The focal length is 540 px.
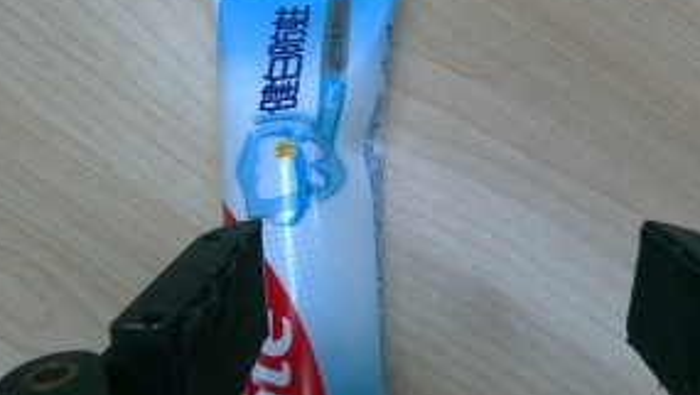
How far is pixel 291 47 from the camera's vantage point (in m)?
0.15

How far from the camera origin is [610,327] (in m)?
0.15

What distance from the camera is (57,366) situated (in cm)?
6.7

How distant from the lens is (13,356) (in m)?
0.16

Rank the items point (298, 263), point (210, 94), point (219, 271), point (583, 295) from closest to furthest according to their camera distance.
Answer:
point (219, 271) → point (298, 263) → point (583, 295) → point (210, 94)

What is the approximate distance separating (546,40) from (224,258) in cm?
13.4

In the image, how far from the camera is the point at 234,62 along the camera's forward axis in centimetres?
15.3

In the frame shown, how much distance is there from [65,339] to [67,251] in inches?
1.00

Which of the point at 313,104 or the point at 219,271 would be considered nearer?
the point at 219,271

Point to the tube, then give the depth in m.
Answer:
(313, 229), 0.132 m

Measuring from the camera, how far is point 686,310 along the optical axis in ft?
0.25

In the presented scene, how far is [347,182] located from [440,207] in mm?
33

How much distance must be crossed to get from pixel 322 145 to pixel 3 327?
0.349ft

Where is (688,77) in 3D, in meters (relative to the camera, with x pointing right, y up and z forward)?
(0.109, 0.039, 0.163)

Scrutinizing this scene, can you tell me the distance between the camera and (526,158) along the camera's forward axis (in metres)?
0.16

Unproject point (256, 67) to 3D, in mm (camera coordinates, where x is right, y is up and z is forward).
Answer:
(-25, 35, 151)

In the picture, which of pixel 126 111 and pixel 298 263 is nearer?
pixel 298 263

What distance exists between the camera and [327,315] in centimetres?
12.7
